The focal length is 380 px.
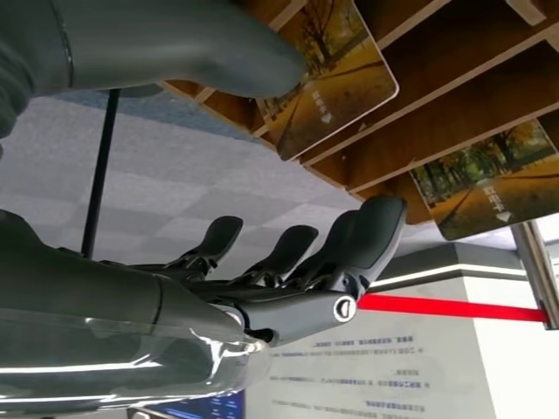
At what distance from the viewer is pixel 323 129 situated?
13.0 cm

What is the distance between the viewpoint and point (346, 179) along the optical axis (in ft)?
0.592

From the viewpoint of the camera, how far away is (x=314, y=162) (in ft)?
0.541

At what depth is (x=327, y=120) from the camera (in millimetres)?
129

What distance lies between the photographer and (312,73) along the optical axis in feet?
0.433
